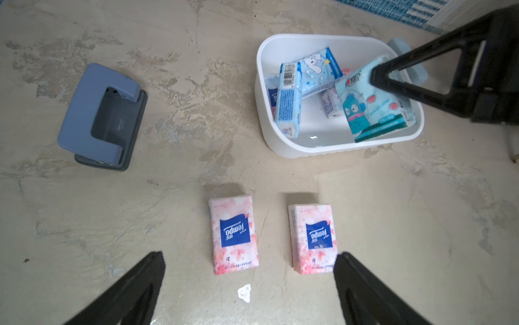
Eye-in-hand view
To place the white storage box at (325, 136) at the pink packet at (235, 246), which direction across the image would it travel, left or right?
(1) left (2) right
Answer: (1) left
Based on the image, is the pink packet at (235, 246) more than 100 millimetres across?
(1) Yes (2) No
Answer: (2) No
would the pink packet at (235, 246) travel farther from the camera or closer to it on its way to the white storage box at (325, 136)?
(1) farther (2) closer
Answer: (1) farther
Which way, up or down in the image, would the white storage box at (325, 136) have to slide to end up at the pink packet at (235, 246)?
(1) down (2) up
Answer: (1) down
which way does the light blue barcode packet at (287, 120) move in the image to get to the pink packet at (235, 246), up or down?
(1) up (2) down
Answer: (2) down
